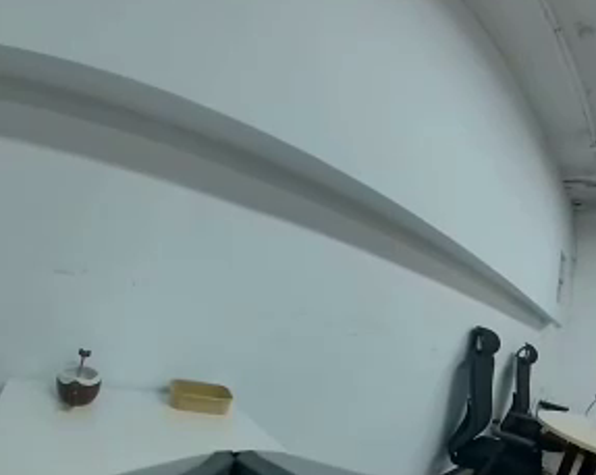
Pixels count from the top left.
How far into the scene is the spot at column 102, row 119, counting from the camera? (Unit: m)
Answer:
0.708
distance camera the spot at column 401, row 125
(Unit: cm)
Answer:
123.6
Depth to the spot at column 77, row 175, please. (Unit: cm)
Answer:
66.4
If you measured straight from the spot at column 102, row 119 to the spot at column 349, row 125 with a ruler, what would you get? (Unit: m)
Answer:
0.740
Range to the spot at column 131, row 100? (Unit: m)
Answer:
0.707
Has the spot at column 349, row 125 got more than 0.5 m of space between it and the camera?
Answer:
yep
